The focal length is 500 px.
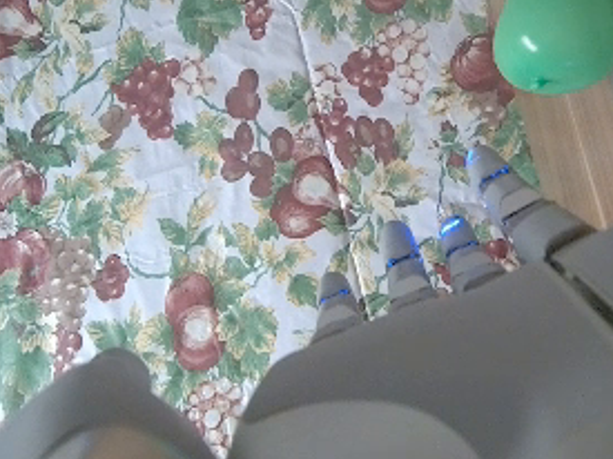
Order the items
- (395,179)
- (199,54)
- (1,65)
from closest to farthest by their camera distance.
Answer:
1. (395,179)
2. (199,54)
3. (1,65)

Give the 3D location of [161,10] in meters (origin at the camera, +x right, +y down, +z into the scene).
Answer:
(-0.165, -0.238, 0.604)

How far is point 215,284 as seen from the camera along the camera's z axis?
0.576 meters

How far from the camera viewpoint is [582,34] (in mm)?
226

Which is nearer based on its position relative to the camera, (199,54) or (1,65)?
(199,54)

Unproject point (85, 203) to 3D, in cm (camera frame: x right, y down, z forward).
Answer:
(-24.0, -3.0, 61.3)

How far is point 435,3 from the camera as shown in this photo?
1.753 feet

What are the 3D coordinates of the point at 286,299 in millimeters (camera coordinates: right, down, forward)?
(-17, 67, 558)

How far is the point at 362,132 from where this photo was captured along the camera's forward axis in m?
0.548

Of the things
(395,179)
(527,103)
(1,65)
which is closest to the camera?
(527,103)

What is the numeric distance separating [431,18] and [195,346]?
42.1 cm

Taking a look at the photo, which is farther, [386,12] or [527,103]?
[386,12]

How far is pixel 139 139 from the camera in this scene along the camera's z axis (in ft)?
1.976

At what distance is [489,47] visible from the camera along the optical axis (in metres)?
0.522

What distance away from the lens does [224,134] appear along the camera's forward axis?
1.902 feet

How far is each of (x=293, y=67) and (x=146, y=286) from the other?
273 millimetres

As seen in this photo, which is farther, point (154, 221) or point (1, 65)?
point (1, 65)

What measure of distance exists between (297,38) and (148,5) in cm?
18.3

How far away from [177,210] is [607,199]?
0.439 meters

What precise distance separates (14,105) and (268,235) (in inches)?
13.17

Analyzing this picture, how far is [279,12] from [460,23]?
0.208 m

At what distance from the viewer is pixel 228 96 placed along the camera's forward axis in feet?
1.904

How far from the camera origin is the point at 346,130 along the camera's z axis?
0.552m
